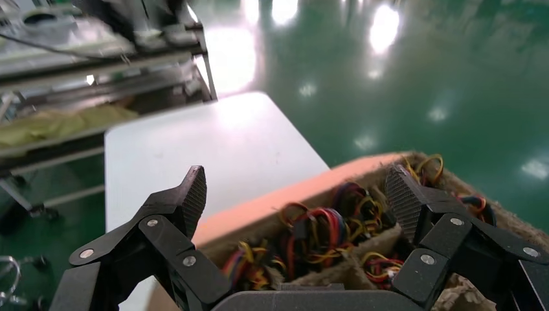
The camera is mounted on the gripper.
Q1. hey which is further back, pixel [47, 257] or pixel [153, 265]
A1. pixel [47, 257]

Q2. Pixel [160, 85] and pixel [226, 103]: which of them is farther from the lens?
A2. pixel [160, 85]

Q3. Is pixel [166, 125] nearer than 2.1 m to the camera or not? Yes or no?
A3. yes

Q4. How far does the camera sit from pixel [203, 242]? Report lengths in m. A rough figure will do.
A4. 0.33 m

